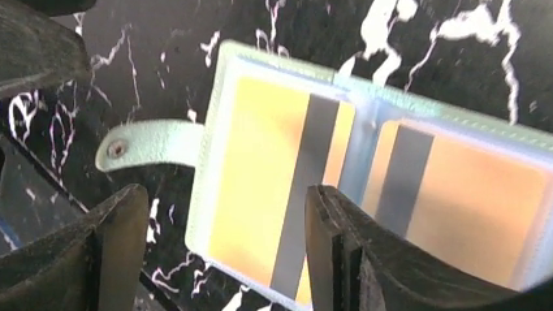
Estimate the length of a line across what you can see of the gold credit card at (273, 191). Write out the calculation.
Physical size ≈ 8.5 cm
Edge pixels: (253, 280), (298, 90)
Size in pixels = √((298 - 253)² + (280 - 90)²) = 195 px
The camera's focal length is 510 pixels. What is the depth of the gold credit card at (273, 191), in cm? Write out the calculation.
Depth = focal length × physical size / size in pixels = 510 × 8.5 / 195 = 22.2 cm
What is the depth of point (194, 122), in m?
0.246
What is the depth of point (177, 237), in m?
0.265
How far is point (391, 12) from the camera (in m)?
0.184
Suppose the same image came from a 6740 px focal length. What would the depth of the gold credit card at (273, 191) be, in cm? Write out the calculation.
Depth = focal length × physical size / size in pixels = 6740 × 8.5 / 195 = 293.8 cm
